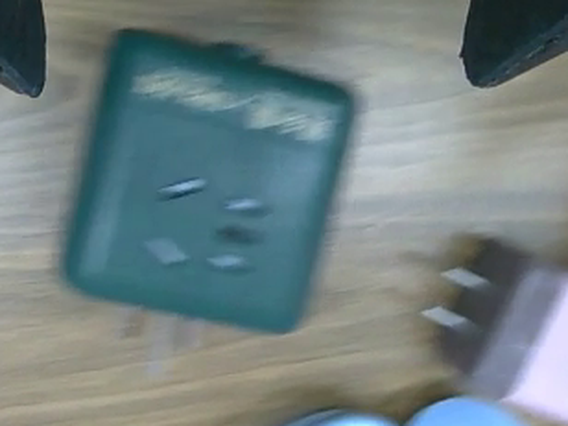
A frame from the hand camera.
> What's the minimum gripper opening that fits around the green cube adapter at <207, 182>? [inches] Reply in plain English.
The green cube adapter at <207, 182>: about 2.1 inches.
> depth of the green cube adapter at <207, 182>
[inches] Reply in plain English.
It's roughly 5.9 inches from the lens.
